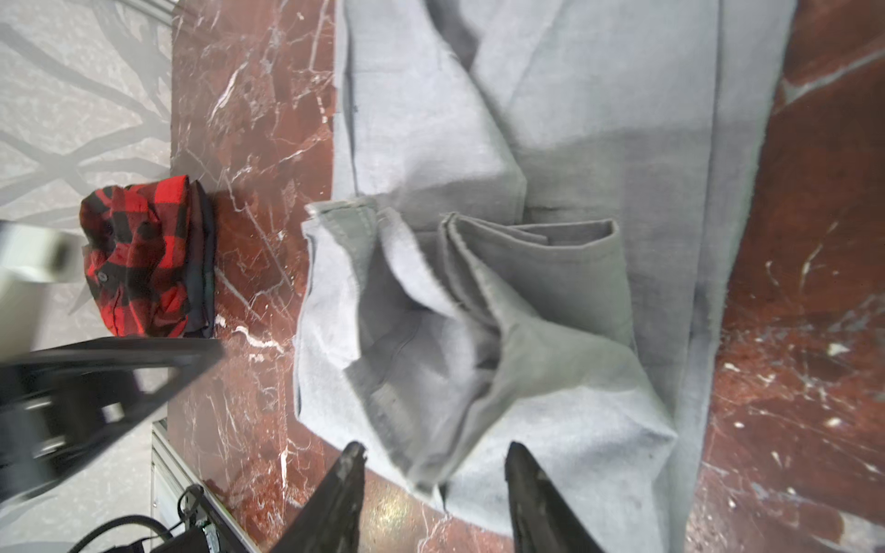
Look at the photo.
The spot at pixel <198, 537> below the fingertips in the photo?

yes

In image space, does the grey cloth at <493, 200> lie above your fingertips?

yes

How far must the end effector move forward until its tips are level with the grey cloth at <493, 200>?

9.5 centimeters

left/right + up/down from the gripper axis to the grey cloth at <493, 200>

3.3 centimeters to the right, 5.0 centimeters up

